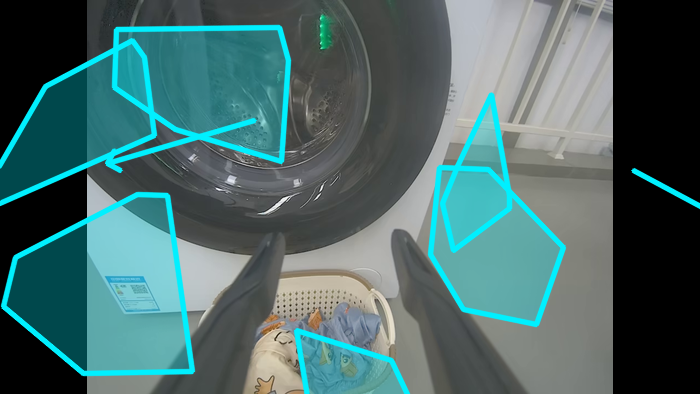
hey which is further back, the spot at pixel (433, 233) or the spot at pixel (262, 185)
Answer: the spot at pixel (433, 233)
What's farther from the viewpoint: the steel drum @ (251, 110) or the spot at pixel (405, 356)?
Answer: the spot at pixel (405, 356)
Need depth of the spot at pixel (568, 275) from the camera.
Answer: roughly 795 millimeters
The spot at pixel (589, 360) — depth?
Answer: roughly 576 millimeters
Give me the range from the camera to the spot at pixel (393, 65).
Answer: roughly 325 millimeters
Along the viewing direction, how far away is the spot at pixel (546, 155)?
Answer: roughly 1506 millimeters
